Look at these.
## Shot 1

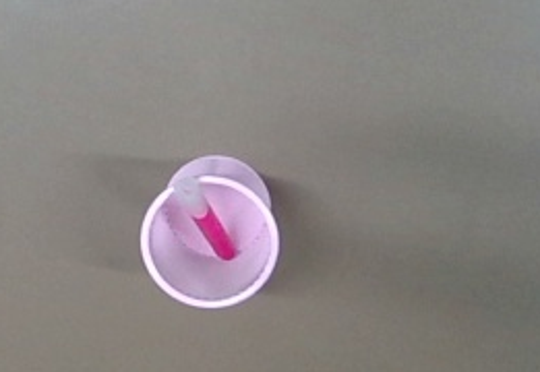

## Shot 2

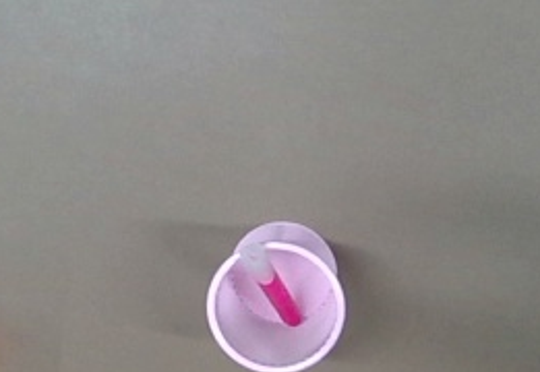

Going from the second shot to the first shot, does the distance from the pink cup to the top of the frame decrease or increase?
Decrease.
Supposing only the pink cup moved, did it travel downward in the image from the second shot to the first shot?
No.
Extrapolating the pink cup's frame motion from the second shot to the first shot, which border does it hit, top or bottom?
Top.
